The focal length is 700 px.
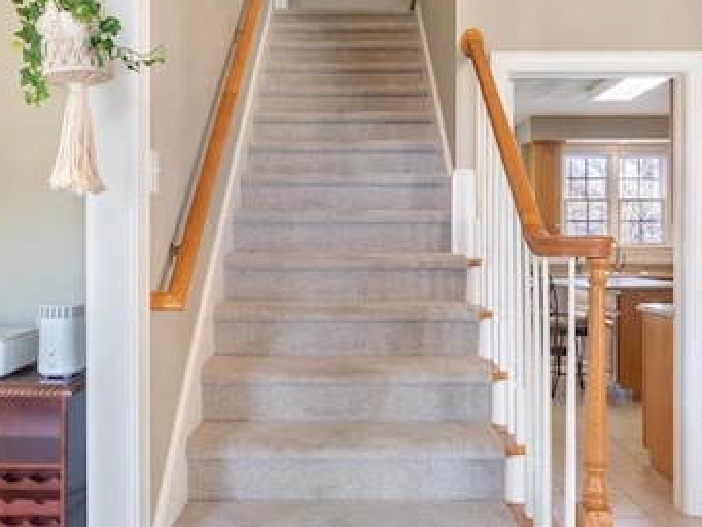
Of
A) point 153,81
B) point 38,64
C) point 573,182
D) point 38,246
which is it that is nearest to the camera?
point 38,64

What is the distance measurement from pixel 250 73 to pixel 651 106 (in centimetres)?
550

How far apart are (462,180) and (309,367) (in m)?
1.17

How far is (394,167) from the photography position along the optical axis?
3632 mm

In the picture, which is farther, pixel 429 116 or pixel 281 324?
pixel 429 116

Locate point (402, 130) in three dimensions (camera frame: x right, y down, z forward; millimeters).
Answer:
(279, -728, 3837)

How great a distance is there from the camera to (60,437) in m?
2.23

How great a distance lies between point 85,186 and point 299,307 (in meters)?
1.37

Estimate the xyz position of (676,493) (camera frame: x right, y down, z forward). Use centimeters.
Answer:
(156, 110, 342)

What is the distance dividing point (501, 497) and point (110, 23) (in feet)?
6.01

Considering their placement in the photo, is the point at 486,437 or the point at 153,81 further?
the point at 486,437

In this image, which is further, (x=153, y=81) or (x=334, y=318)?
(x=334, y=318)

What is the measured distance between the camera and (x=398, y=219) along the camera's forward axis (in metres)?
3.27

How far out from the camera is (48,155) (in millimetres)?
2724

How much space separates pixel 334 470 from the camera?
2319 millimetres

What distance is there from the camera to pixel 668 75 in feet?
11.0

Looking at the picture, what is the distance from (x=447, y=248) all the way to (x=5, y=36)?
2.06m

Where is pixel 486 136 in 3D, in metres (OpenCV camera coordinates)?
(0.57, -0.54, 2.98)

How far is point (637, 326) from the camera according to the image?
5.72m

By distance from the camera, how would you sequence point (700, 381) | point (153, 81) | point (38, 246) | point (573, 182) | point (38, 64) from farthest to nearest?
point (573, 182) > point (700, 381) > point (38, 246) > point (153, 81) > point (38, 64)

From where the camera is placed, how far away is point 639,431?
4.82 meters

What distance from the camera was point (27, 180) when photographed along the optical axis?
2.73 m

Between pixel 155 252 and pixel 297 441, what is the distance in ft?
2.70
